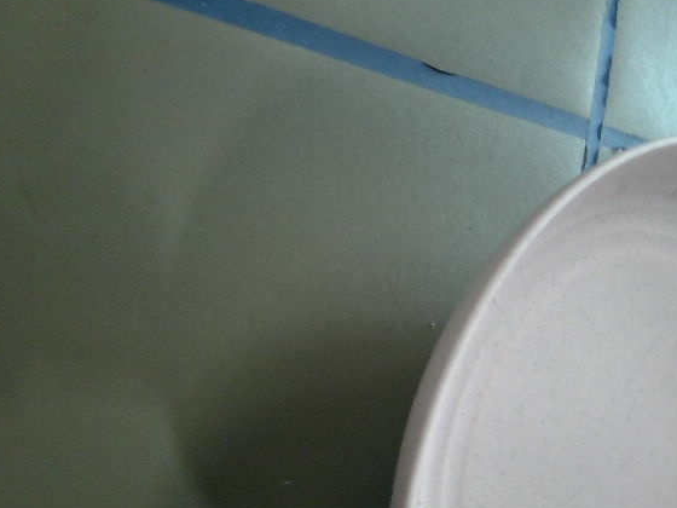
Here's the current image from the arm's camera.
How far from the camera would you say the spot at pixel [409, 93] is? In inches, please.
It's about 8.3 in away.
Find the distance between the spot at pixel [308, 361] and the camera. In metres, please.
Approximately 0.193 m.
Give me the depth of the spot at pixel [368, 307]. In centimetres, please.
Estimated at 20.3 cm.
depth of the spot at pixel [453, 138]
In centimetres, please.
Close to 21.9 cm.
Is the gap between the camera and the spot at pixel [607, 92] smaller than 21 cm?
no
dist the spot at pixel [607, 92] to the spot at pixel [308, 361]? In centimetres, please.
The distance is about 18.9 cm.
